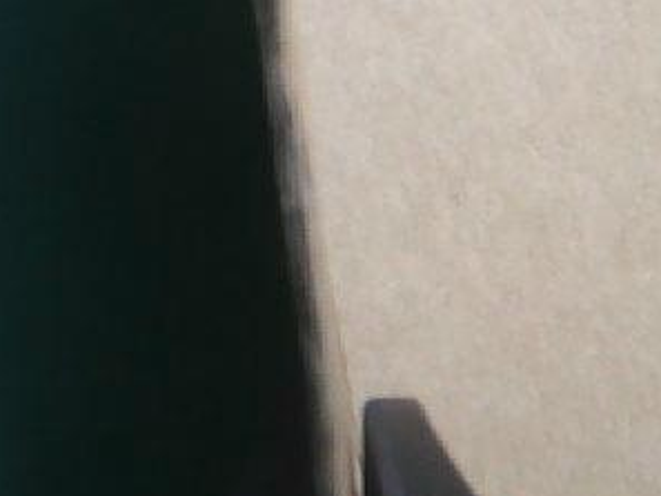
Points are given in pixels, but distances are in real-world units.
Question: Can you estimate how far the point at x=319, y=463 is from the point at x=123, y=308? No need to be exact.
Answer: Approx. 109 mm

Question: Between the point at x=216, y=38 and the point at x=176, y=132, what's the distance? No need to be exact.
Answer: Approx. 23 mm

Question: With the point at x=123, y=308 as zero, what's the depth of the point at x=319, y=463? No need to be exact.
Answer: Approx. -102 mm

